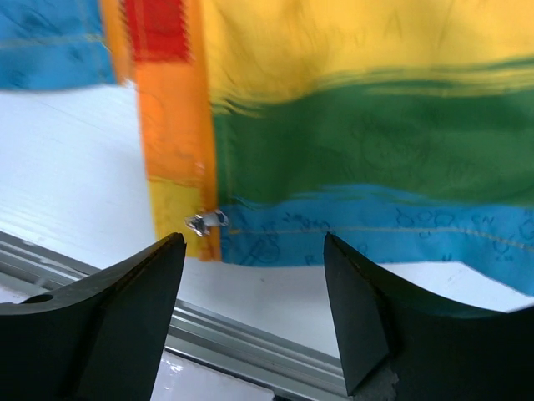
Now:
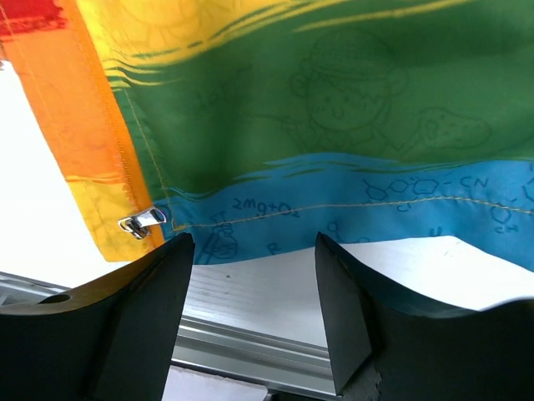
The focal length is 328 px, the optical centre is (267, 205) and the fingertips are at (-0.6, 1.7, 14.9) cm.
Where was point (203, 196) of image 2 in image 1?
[261, 207]
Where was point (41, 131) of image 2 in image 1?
[141, 137]
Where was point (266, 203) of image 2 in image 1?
[311, 220]
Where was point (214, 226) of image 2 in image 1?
[263, 234]
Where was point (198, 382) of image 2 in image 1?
[211, 380]
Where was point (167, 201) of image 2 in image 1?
[229, 208]
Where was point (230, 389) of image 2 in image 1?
[240, 391]
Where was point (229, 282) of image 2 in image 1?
[262, 286]
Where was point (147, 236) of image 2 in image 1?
[206, 235]
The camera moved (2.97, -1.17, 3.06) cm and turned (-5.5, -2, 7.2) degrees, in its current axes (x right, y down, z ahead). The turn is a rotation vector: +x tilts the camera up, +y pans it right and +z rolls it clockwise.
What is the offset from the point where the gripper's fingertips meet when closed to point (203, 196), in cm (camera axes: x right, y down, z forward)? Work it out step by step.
Match in image 1: (261, 207)
Lens distortion: small
With the camera's turn undone = (261, 207) rotated by (5.5, 2, -7.2) degrees = (271, 176)
Shift in x = 271 − 203 = 68 px
Pixels from centre = 271 − 267 = 4 px
Depth = (focal length × move right − pixels from centre × move ahead) ÷ shift = (328 × 2.97 − 4 × 3.06) ÷ 68 = (974.16 − 12.24) ÷ 68 = 961.92 ÷ 68 = 14.1 cm
Right of the camera = (x − centre x) × depth ÷ focal length = (203 − 267) × 14.1 ÷ 328 = -2.8 cm
Down from the camera = (y − centre y) × depth ÷ focal length = (196 − 205) × 14.1 ÷ 328 = -0.4 cm
Offset = (right, down, depth) − fingertips = (-2.8, -0.4, 14.1) − (-0.6, 1.7, 14.9) = (-2.2, -2.1, -0.8) cm
If I closed now, would that point be between the fingertips? no
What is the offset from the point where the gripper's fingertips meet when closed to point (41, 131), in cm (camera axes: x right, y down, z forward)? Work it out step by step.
Match in image 1: (141, 137)
Lens distortion: small
With the camera's turn undone = (141, 137) rotated by (5.5, 2, -7.2) degrees = (142, 121)
Shift in x = 142 − 41 = 101 px
Pixels from centre = 142 − 267 = -125 px
Depth = (focal length × move right − pixels from centre × move ahead) ÷ shift = (328 × 2.97 − (-125) × 3.06) ÷ 101 = (974.16 − (-382.5)) ÷ 101 = 1356.66 ÷ 101 = 13.4 cm
Right of the camera ≈ -9.4 cm
Down from the camera ≈ -3.1 cm
Offset = (right, down, depth) − fingertips = (-9.4, -3.1, 13.4) − (-0.6, 1.7, 14.9) = (-8.8, -4.8, -1.5) cm
If I closed now, would that point be between the fingertips? no
